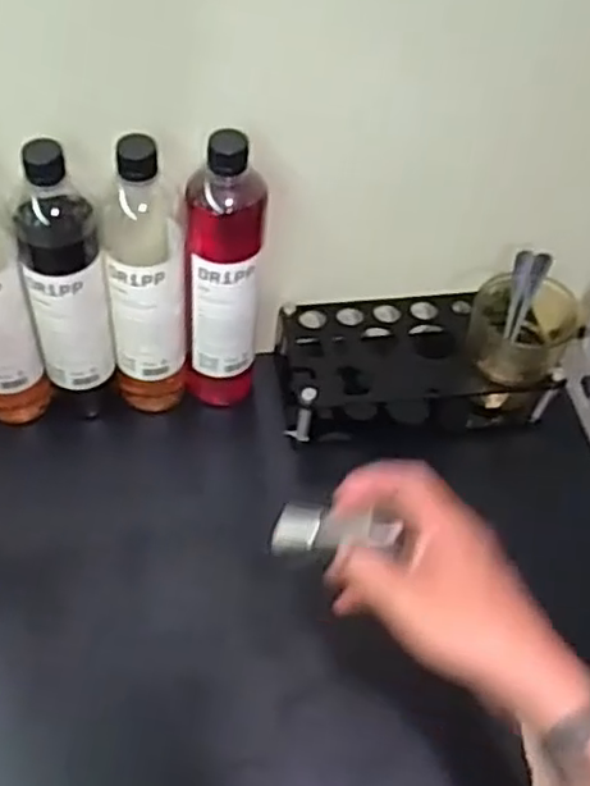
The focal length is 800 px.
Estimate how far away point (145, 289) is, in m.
0.656
